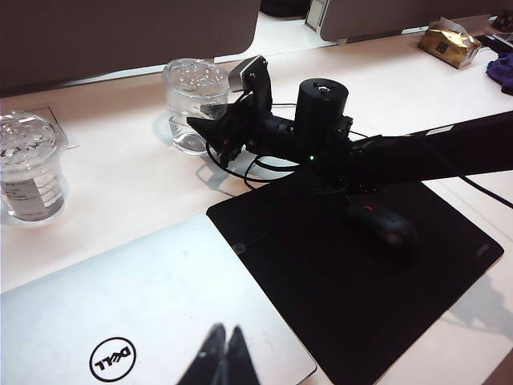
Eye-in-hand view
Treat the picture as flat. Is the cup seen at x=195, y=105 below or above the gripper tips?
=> Above
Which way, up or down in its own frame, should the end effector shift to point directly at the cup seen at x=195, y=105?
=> Down
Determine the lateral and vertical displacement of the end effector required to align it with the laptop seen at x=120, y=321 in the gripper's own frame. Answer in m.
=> Left by 0.134 m / down by 0.207 m
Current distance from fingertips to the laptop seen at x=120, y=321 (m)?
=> 0.312 m
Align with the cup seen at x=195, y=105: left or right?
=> Left
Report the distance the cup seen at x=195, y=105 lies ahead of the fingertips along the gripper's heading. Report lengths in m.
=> 0.422 m
